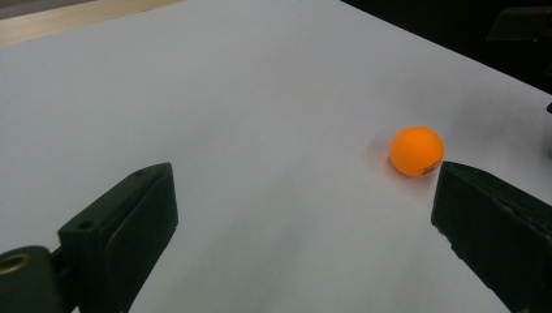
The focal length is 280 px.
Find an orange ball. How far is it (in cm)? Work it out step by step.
Pixel: (417, 149)
Edge pixels: (398, 169), (434, 133)
Apparent size = sqrt((434 - 398)**2 + (169 - 133)**2) = 51 px
Actual size ~ 3.7 cm
Distance from the camera = focal length * actual size / apparent size = 280 * 3.7 / 51 = 20.3 cm
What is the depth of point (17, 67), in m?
0.26
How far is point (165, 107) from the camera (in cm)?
25.0
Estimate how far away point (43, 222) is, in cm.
17.4
